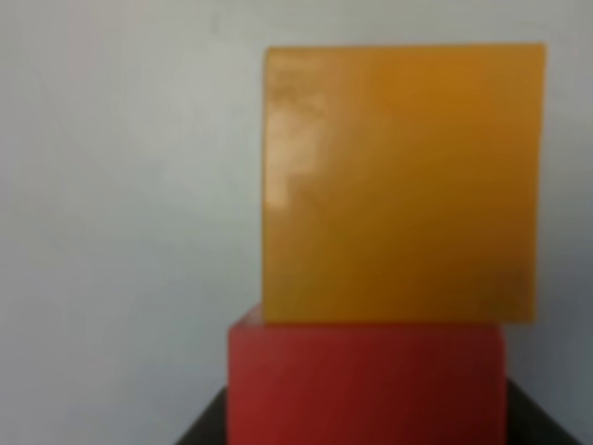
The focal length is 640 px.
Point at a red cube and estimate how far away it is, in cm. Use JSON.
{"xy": [368, 415], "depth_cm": 8.7}
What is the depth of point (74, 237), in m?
0.13
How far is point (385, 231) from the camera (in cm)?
8.9
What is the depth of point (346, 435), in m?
0.09
